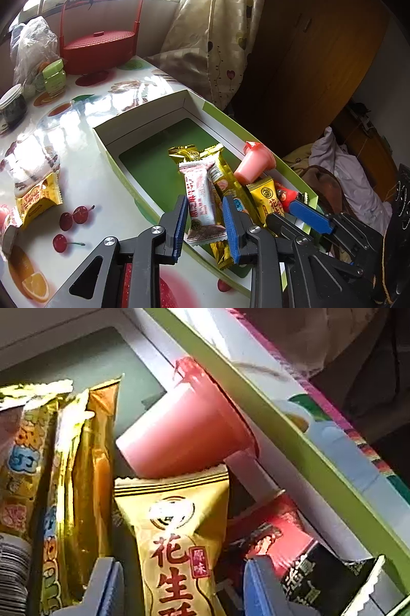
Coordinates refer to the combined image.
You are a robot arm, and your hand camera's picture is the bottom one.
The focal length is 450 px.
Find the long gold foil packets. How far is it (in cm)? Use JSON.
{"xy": [27, 526], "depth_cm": 15.1}
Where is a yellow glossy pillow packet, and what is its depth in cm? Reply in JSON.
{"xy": [185, 576], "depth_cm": 12.8}
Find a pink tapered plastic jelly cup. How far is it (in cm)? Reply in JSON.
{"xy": [182, 423], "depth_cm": 15.8}
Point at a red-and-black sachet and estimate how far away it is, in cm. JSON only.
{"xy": [282, 541], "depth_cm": 13.4}
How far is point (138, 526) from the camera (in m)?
0.141
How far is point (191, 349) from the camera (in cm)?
19.8
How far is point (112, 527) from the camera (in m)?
0.153
